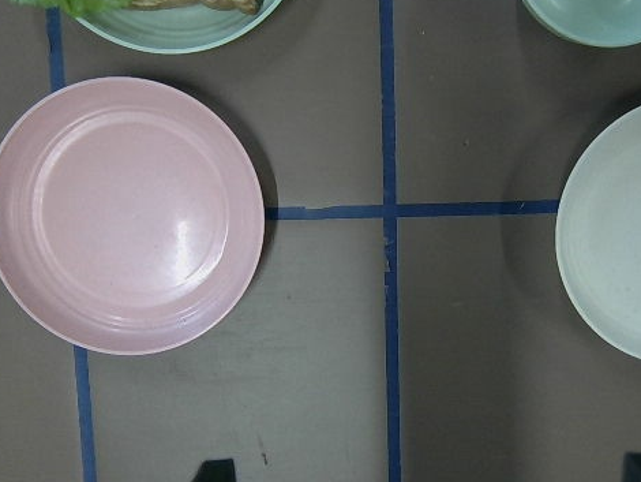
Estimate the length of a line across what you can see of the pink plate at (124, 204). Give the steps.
Real span ≈ 20.0 cm
Opposite edges: (123, 78), (123, 352)
Span in pixels = 352 - 78 = 274 px
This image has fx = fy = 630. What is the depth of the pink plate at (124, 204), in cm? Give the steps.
Distance from the camera = focal length * real span / span in pixels = 630 * 20.0 / 274 = 46.0 cm
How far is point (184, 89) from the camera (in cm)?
47.0
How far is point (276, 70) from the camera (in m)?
0.470
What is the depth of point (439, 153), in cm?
48.0
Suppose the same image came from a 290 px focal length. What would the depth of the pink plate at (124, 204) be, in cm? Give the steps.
Distance from the camera = focal length * real span / span in pixels = 290 * 20.0 / 274 = 21.2 cm
